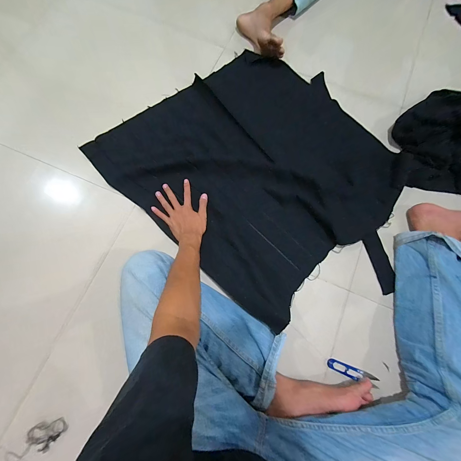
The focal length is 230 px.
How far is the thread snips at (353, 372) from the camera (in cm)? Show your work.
Endpoints: (327, 360), (379, 381)
Actual span ~ 12.8 cm
Apparent span = sqrt((379 - 327)**2 + (381 - 360)**2) = 56 px
Depth = focal length * actual span / apparent span = 230 * 12.8 / 56 = 52.6 cm
